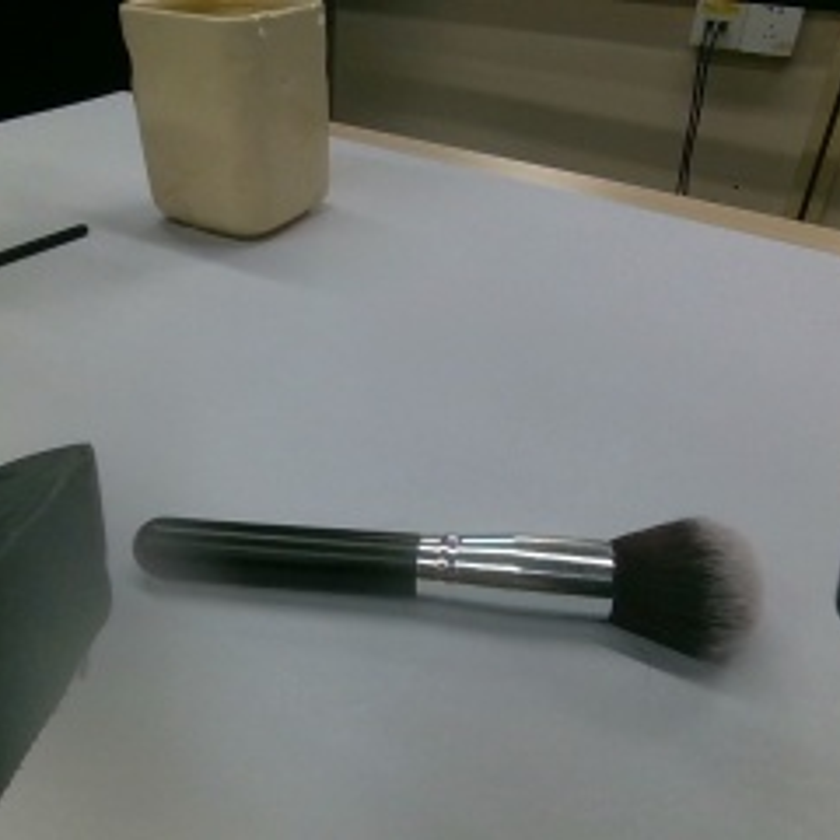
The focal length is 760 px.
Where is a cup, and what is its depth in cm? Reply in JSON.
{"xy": [225, 54], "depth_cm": 34.7}
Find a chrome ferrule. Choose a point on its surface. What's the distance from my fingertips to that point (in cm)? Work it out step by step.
Where the fingertips would meet: pixel (461, 463), depth ≈ 11.2 cm
Chrome ferrule: pixel (544, 565), depth ≈ 19.8 cm
Ahead = object depth - fingertip depth = 19.8 - 11.2 = 8.6 cm
Right of the fingertips ≈ 2.8 cm
Down from the fingertips ≈ 3.2 cm
Distance = √(ahead² + right² + down²) = √(8.6² + 2.8² + 3.2²) = 9.6 cm
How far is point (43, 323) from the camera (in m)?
0.330
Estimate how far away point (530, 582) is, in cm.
19.7
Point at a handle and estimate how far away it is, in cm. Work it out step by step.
Position in the image: (187, 551)
Edges: (134, 546), (414, 565)
Span in pixels = √((414 - 134)² + (565 - 546)²) = 281 px
Actual span ≈ 7.7 cm
Distance from the camera = focal length · actual span / span in pixels = 760 · 7.7 / 281 = 20.8 cm
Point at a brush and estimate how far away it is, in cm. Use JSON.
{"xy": [673, 568], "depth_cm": 18.8}
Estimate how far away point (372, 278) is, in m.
0.371
